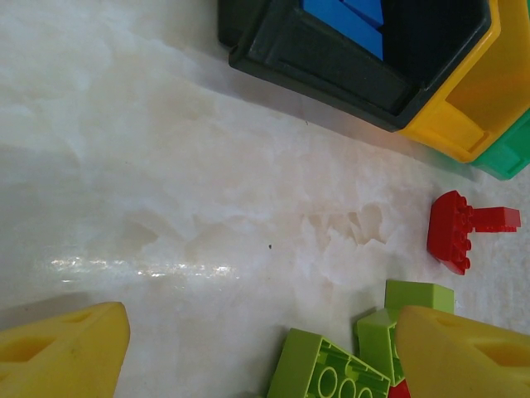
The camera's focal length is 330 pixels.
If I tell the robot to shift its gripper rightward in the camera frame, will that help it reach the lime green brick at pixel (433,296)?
Yes
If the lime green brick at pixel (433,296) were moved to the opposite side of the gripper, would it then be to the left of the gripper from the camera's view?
Yes
